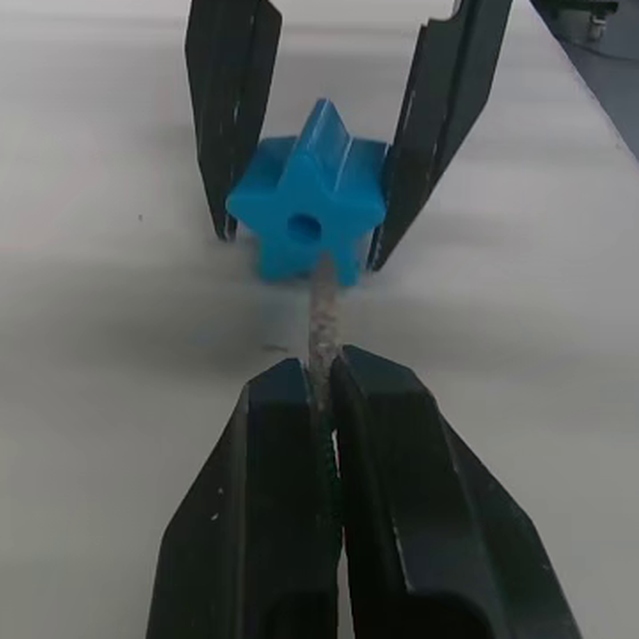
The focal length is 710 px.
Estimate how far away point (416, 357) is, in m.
0.14
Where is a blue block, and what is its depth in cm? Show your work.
Position in the image: (307, 212)
Edges: (268, 279), (353, 137)
Size in the image = √((353 − 268)² + (279 − 137)²) = 165 px
Physical size ≈ 3.7 cm
Distance from the camera = focal length × physical size / size in the image = 710 × 3.7 / 165 = 15.9 cm
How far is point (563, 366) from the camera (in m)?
0.14
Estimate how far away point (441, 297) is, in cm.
15.7
